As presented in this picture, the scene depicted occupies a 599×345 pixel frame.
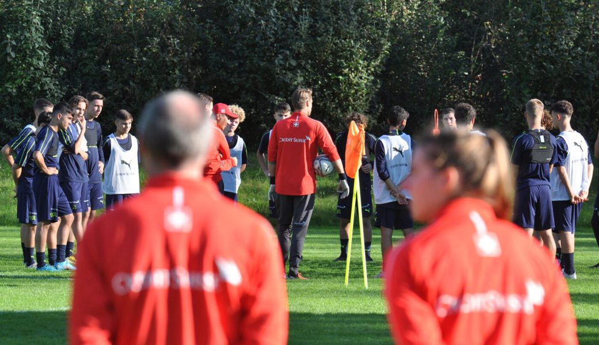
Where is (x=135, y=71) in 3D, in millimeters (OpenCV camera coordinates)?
(-5368, -3330, 52250)

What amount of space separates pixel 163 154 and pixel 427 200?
88 cm

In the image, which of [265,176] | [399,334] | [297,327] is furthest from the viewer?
[265,176]

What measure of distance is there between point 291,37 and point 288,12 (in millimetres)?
1484

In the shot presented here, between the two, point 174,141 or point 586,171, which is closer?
point 174,141

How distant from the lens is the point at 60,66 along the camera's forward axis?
5366 centimetres

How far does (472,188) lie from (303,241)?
15.0 metres

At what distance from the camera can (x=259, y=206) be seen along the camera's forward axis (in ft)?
149

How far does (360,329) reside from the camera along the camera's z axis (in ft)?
44.9

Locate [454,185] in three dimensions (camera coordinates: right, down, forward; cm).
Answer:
(49, 4, 510)

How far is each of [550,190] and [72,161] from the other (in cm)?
662

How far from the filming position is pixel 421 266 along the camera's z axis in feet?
15.9

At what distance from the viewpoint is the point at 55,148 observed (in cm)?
2114

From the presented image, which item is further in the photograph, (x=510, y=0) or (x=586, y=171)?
(x=510, y=0)

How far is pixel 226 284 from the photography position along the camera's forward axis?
16.1ft

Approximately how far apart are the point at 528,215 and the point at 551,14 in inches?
1286

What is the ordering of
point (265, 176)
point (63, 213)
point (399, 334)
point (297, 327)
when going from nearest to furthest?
point (399, 334)
point (297, 327)
point (63, 213)
point (265, 176)

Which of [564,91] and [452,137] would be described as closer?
[452,137]

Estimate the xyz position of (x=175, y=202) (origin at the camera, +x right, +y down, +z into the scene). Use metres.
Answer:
(-0.38, 0.09, 4.95)

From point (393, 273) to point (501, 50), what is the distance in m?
49.2

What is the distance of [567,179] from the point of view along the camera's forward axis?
2069cm

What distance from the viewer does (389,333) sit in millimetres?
13328

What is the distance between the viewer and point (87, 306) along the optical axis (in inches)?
191
